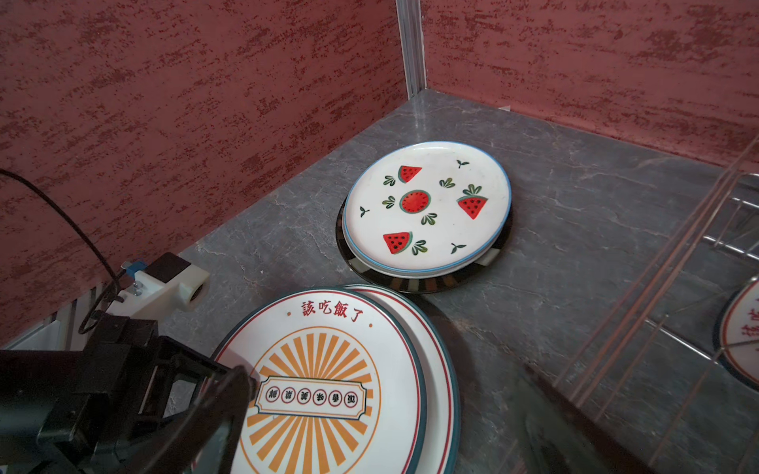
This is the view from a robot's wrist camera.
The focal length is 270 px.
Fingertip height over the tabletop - 6.8 in
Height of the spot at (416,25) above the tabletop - 4.3 in
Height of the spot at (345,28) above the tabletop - 6.1 in
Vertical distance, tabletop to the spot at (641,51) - 3.7 in
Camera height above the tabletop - 10.8 in
